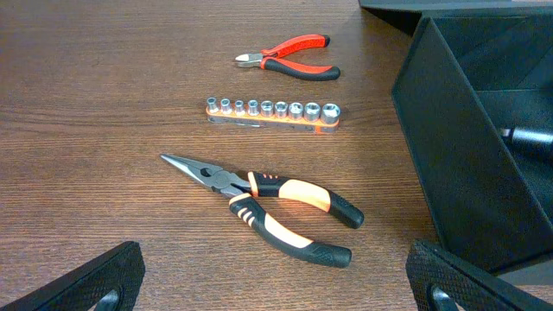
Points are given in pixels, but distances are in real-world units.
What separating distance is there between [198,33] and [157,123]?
0.481 ft

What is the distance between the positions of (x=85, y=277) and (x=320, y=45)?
0.316 m

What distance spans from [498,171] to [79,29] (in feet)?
1.497

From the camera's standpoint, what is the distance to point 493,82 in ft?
0.889

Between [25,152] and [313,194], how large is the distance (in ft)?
0.842

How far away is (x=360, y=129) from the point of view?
25.9 cm

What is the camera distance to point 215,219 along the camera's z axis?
0.212 metres

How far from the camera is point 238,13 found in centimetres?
37.0

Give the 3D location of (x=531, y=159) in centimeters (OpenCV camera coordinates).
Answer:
(21.7, 0.3, 23.7)

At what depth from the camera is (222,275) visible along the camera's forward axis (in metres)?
0.190

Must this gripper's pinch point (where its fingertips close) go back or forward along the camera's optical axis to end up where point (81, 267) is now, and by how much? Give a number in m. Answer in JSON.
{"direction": "back", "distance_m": 0.023}

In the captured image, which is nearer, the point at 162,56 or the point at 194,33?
the point at 162,56

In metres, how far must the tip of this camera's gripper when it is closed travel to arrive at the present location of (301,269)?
0.108

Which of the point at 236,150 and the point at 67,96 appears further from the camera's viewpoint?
the point at 67,96

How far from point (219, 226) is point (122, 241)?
7.1 cm

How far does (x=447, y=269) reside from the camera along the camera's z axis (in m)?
0.074

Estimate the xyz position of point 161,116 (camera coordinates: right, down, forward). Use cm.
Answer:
(-11.3, -3.9, 27.1)

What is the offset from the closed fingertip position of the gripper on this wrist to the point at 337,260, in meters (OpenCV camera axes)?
(0.040, 0.034, 0.087)

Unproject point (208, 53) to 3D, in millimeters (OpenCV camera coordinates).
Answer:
(-79, -118, 323)

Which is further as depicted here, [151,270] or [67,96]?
[67,96]

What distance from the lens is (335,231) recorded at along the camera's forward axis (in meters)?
0.207

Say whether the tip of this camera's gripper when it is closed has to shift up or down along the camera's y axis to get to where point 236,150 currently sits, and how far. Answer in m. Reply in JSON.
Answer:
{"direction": "up", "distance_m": 0.038}

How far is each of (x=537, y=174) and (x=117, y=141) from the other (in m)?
0.362

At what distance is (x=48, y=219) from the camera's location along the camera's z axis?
213 mm

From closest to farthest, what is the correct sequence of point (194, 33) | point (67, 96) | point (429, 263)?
1. point (429, 263)
2. point (67, 96)
3. point (194, 33)

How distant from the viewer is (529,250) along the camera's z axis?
139 mm

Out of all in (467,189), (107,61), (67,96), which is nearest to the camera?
(467,189)
